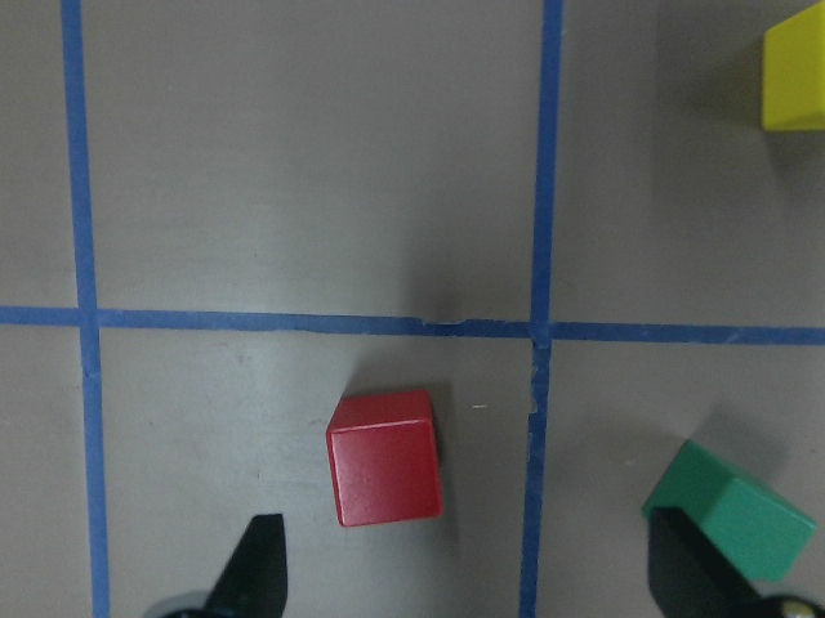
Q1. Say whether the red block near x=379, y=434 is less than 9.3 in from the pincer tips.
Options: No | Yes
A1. Yes

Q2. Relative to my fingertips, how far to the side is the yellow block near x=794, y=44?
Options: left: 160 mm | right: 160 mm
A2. right: 160 mm

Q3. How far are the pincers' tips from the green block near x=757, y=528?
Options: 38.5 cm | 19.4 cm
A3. 19.4 cm

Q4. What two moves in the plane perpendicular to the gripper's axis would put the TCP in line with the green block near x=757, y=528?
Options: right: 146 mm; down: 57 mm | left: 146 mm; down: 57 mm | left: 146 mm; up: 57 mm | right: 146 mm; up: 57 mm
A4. right: 146 mm; down: 57 mm

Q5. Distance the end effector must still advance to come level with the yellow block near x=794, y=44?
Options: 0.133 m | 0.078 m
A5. 0.133 m

